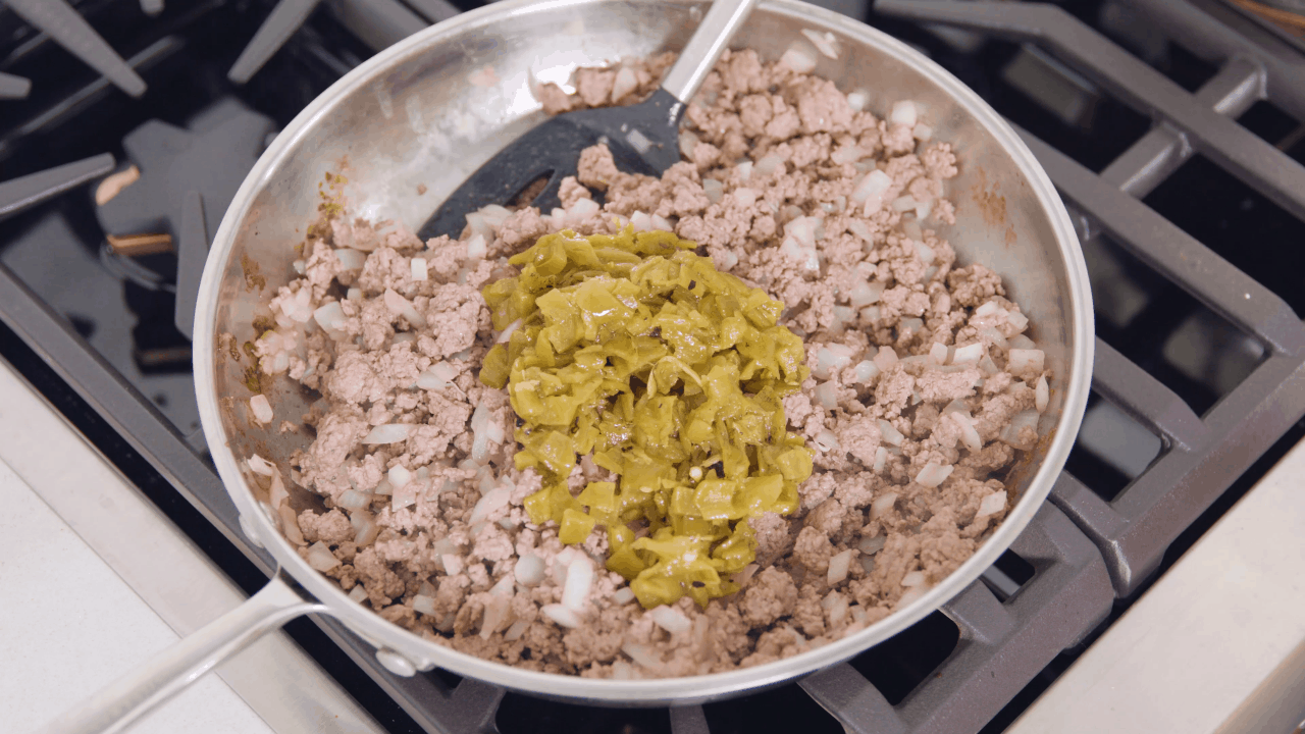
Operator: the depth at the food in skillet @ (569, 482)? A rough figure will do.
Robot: 29 cm.
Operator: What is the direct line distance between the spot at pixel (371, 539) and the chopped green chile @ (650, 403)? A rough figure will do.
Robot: 10 cm.
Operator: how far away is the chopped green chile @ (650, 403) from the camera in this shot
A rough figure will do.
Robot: 29 cm.
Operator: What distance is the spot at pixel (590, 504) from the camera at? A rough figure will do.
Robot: 28 cm.
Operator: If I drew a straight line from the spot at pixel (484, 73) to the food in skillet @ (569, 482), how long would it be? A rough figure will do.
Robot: 16 cm.
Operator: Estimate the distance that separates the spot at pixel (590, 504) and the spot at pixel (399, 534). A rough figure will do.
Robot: 6 cm.
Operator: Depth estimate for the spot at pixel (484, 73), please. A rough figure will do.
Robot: 35 cm.
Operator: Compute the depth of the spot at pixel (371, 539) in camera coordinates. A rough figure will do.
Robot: 30 cm.
